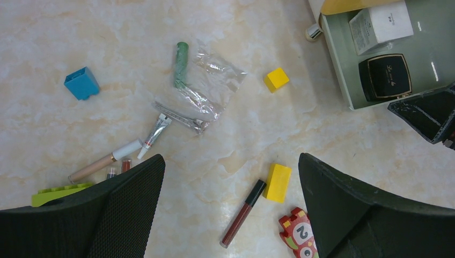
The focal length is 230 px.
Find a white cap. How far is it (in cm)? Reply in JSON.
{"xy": [133, 146], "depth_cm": 32.2}
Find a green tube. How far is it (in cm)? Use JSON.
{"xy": [182, 45], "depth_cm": 34.5}
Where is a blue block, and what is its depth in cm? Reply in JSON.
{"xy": [81, 83], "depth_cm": 31.5}
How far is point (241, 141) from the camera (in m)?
0.347
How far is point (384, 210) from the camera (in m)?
0.067
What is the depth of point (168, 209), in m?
0.324
